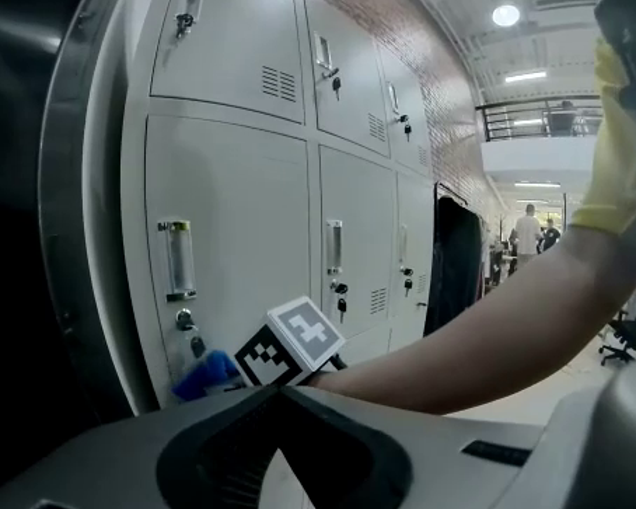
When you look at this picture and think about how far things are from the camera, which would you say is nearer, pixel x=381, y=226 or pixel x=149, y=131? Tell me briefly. Pixel x=149, y=131, I think.
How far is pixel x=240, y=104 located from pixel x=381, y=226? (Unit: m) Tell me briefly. Estimated: 0.410 m.
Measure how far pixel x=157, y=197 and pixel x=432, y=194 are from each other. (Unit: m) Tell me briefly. Estimated: 0.849 m.
